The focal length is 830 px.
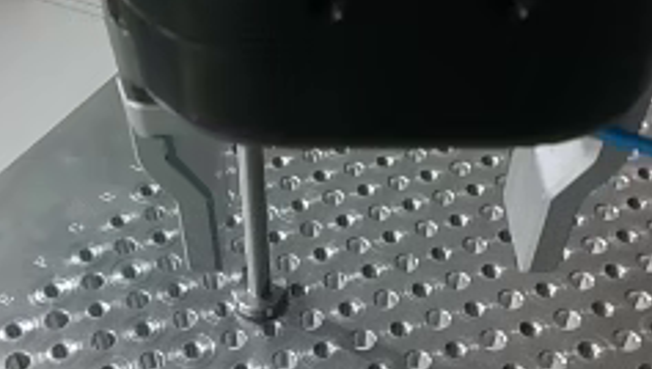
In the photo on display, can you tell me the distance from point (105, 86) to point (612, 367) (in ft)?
0.847

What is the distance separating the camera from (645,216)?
33.4cm

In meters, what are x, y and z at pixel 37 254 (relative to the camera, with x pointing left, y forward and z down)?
(0.110, 0.317, 0.027)

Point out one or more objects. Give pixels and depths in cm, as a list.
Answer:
- post (254, 221): 26.9 cm

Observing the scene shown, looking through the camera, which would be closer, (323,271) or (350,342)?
(350,342)

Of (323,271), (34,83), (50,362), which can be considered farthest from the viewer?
(34,83)

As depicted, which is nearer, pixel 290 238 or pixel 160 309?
pixel 160 309

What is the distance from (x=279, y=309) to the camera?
298mm

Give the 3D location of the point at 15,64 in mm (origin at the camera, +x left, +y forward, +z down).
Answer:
(597, 1602, -230)

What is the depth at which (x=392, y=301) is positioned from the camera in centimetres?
30.2

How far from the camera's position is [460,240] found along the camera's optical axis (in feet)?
1.062

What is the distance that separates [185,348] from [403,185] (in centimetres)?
11.8

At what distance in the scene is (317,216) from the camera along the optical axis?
333 millimetres

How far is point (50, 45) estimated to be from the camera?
1645 millimetres

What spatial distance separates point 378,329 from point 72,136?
0.554 ft

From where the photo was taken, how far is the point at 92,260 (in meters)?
0.315

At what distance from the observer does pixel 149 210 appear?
33.6cm

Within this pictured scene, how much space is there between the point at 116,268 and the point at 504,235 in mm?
150
